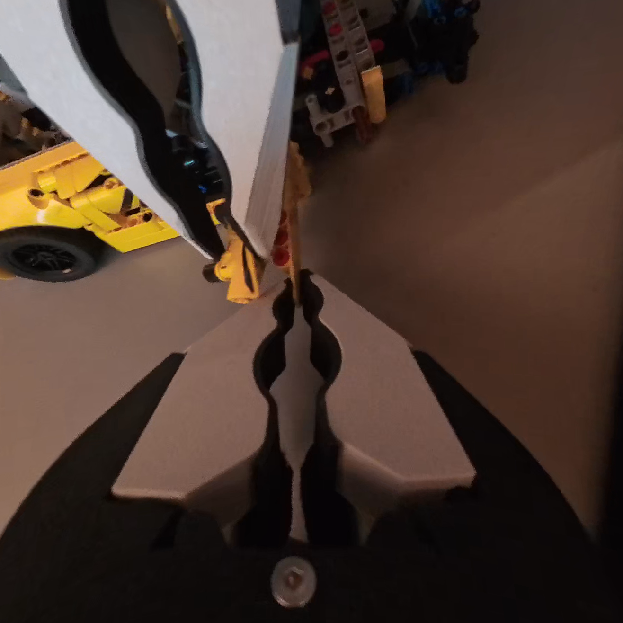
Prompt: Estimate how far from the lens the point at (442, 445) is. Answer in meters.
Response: about 0.073 m

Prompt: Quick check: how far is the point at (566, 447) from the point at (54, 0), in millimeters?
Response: about 174 mm

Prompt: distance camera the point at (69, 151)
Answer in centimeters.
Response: about 15.3 cm

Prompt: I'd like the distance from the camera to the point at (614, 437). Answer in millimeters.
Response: about 119 mm

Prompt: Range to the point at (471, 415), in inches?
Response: about 3.1 in

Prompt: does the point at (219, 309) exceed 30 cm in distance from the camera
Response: no

